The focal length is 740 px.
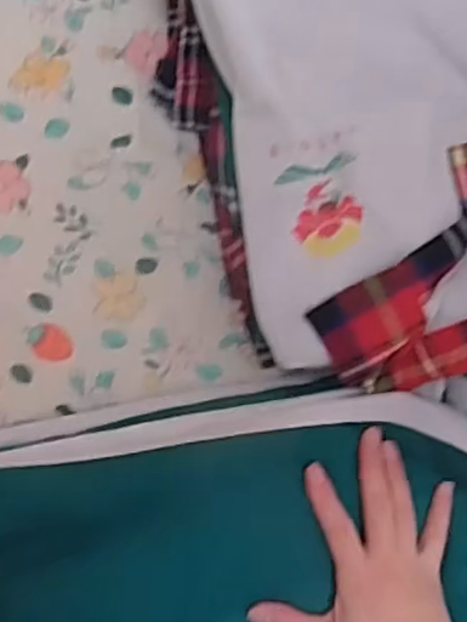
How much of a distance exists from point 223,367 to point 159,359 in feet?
0.16

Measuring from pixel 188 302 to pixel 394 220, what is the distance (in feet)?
0.56

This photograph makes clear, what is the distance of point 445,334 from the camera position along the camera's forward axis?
1.555 feet

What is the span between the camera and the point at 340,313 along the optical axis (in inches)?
18.70

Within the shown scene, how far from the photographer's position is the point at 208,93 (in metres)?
0.54

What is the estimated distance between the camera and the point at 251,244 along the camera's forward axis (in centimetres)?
48.4

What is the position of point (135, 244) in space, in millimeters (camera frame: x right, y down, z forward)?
(-72, -49, 551)

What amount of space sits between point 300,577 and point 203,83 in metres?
0.35

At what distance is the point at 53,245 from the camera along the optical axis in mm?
541

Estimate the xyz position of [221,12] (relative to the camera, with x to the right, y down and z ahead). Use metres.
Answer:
(-0.007, -0.184, 0.468)

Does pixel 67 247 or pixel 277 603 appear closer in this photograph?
pixel 277 603

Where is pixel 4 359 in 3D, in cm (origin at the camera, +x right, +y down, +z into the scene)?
(-16.3, 3.5, 53.1)

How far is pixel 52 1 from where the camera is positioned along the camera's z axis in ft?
1.85

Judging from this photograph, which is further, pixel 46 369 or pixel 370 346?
pixel 46 369

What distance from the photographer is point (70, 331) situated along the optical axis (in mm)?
535

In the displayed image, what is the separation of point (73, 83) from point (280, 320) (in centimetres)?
24.1

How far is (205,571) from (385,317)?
19.9 cm

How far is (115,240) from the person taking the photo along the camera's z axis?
0.55m

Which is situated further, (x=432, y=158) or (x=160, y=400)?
(x=160, y=400)

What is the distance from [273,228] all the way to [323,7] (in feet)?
0.45

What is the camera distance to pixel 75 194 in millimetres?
551
